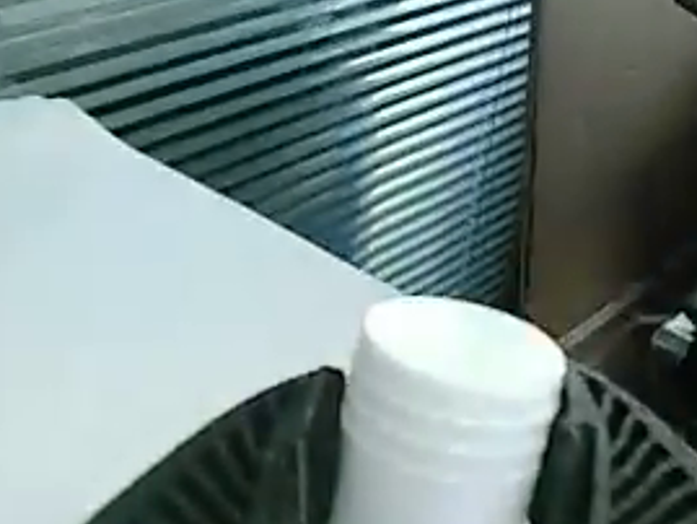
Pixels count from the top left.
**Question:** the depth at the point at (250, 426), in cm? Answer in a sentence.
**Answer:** In camera coordinates, the point at (250, 426) has a depth of 12.3 cm.

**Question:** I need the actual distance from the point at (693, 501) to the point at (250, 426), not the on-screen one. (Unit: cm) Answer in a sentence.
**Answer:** A straight line from the point at (693, 501) to the point at (250, 426) would be 4.5 cm long.

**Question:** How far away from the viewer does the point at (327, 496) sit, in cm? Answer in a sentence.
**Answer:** The z-distance from the camera to the point at (327, 496) is 13.0 cm.

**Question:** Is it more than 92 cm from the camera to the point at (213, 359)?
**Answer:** No.

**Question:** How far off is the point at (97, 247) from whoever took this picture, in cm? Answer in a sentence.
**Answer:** Seen from the camera, the point at (97, 247) lies at a depth of 56.5 cm.

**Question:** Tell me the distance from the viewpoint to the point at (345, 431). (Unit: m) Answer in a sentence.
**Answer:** Relative to the camera, the point at (345, 431) sits at a depth of 0.129 m.

